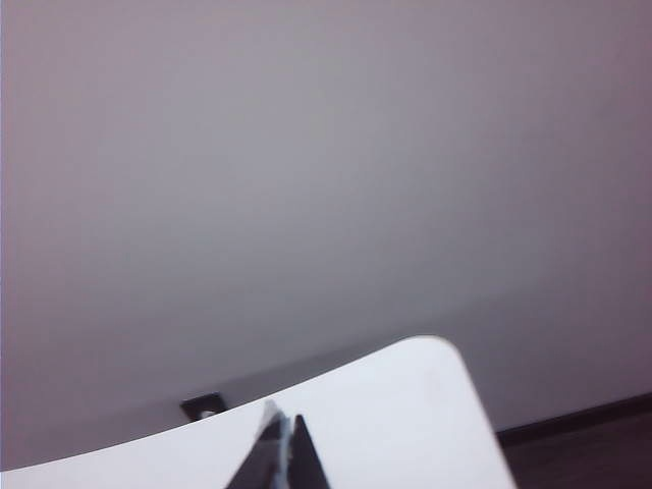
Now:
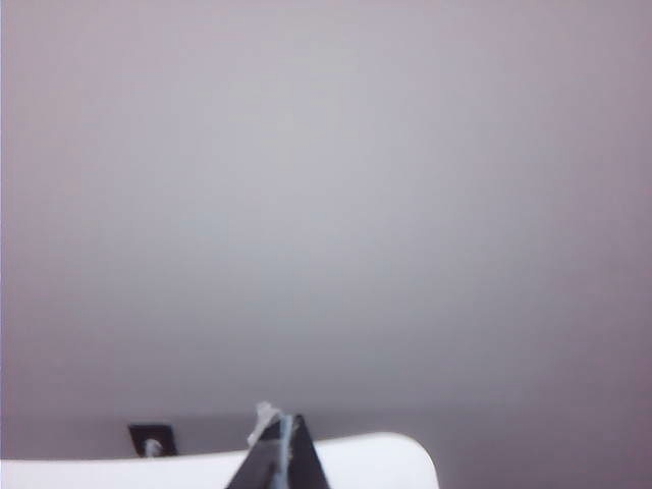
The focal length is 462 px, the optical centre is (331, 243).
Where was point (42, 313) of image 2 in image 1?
[63, 321]
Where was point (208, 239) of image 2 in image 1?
[193, 206]
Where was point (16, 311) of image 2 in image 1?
[38, 326]
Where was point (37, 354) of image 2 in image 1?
[72, 360]
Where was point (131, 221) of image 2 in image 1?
[114, 209]
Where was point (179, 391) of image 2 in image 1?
[215, 359]
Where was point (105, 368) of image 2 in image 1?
[139, 356]
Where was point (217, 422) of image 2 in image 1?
[260, 378]
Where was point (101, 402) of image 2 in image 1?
[147, 389]
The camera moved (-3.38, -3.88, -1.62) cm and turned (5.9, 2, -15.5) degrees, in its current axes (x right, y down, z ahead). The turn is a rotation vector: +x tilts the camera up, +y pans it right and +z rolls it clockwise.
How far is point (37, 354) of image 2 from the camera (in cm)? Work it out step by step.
Match in image 1: (72, 360)
Lens distortion: small
Corrected for the turn = (72, 360) rotated by (-5.9, -2, 15.5) degrees = (14, 334)
Shift in x = 14 - 37 = -23 px
Pixels from centre = 14 - 331 = -317 px
Depth = (focal length × move right - pixels from centre × move ahead) / shift = (462 × (-3.38) - (-317) × (-1.62)) / (-23) = (-1561.56 - 513.54) / (-23) = -2075.1 / (-23) = 90.2 cm
